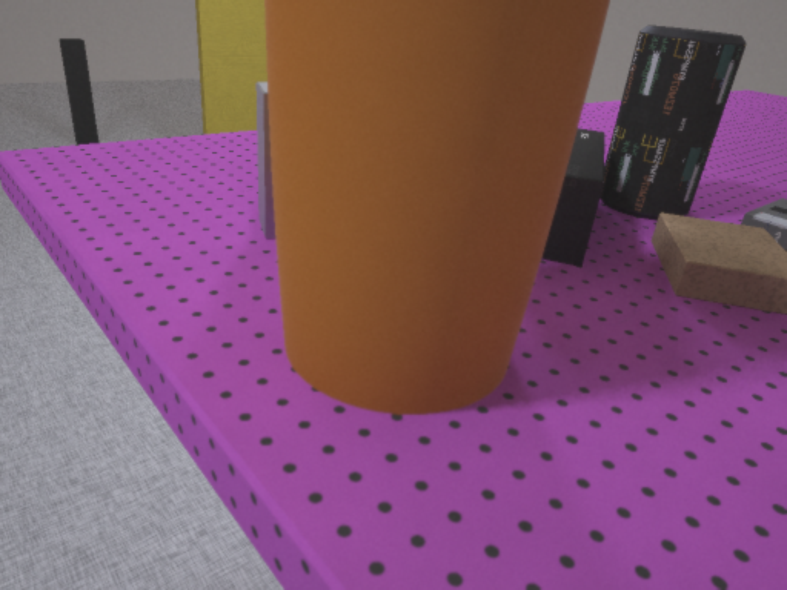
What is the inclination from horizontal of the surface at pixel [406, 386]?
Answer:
roughly 86°
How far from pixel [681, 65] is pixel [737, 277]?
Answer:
roughly 153 mm
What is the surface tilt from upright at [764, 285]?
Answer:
roughly 0°
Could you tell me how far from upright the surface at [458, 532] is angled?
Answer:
roughly 90°
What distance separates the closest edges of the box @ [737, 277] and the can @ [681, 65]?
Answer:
roughly 43 mm
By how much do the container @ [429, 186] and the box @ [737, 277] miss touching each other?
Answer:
roughly 113 mm
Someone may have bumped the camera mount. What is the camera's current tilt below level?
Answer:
roughly 28°
